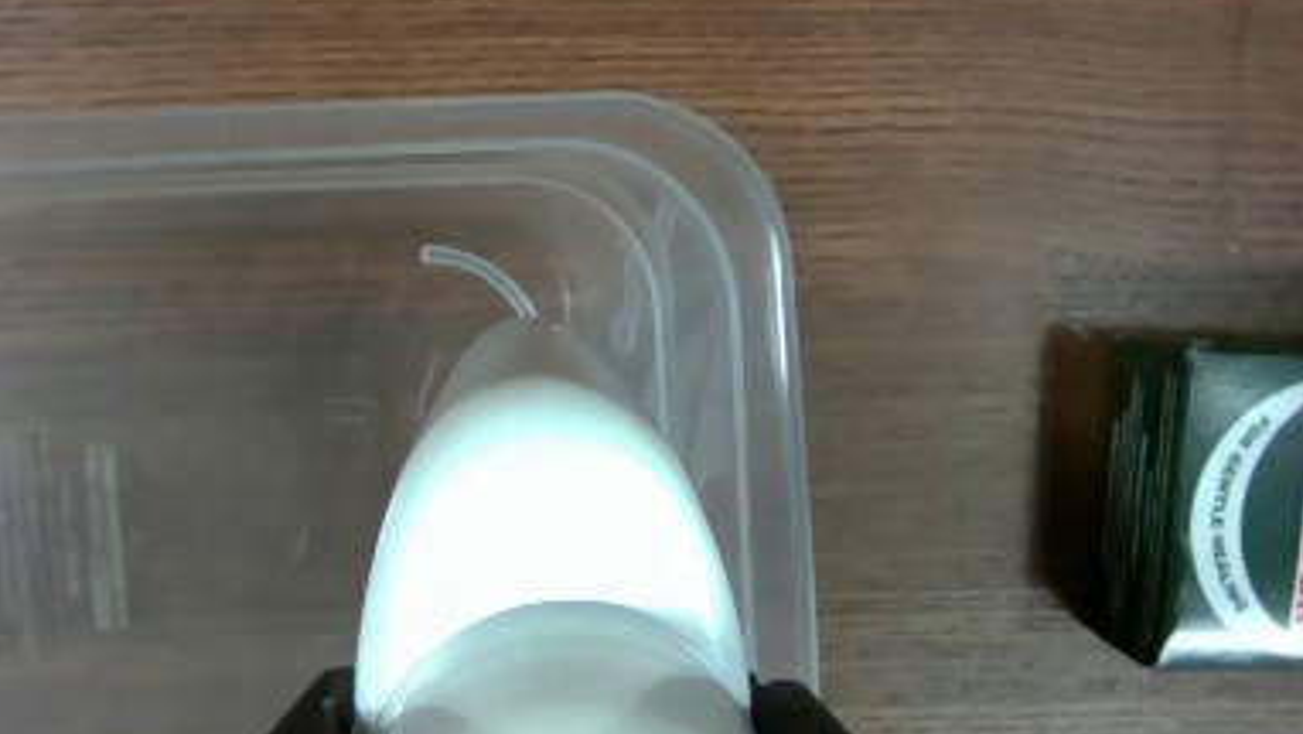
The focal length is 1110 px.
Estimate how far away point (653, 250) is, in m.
0.21
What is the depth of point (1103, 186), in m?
0.23
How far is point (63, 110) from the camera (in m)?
0.20
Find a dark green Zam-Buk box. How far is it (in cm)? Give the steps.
Position in the image: (1280, 500)
Endpoints: (1273, 663), (1291, 343)
Apparent size = √((1291 - 1273)² + (663 - 343)²) = 321 px
True size ≈ 6.3 cm
Depth = focal length · true size / apparent size = 1110 · 6.3 / 321 = 21.8 cm
